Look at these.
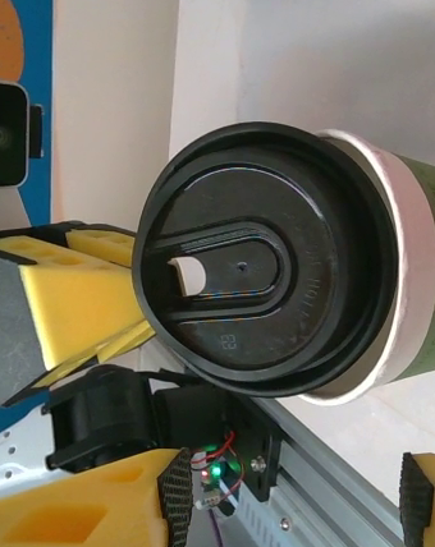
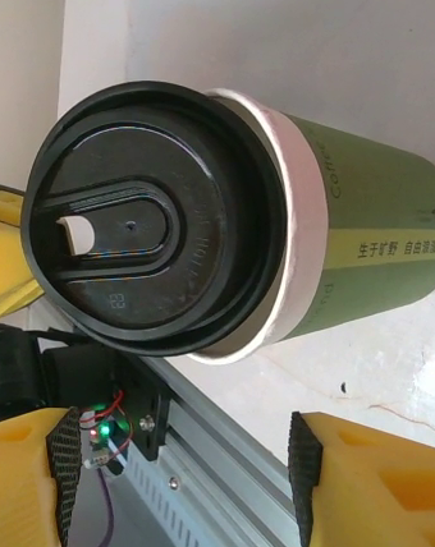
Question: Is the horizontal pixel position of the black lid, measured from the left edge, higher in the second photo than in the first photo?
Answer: no

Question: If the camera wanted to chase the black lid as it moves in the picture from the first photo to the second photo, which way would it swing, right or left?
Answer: left

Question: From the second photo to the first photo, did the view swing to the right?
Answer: no

